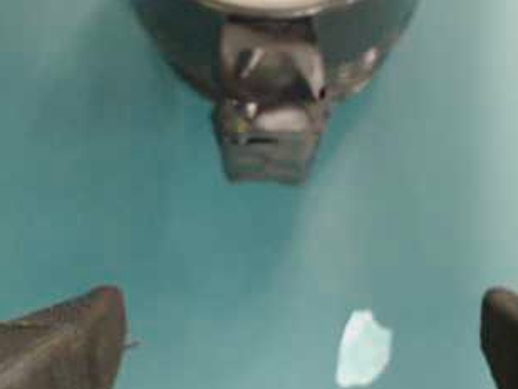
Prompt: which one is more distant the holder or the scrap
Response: the scrap

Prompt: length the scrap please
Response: 1.9 centimeters

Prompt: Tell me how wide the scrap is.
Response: 1.3 centimeters

